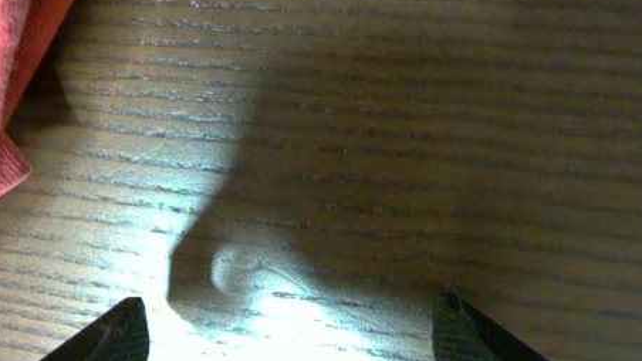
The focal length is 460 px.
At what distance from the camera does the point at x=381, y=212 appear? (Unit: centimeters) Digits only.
9.6
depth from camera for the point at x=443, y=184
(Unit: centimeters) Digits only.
9.3
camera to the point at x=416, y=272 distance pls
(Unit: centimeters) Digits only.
9.8
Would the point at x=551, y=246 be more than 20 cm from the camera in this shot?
No.
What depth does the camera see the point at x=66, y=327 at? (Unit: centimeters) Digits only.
10.9
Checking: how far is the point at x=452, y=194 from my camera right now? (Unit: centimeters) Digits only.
9.3
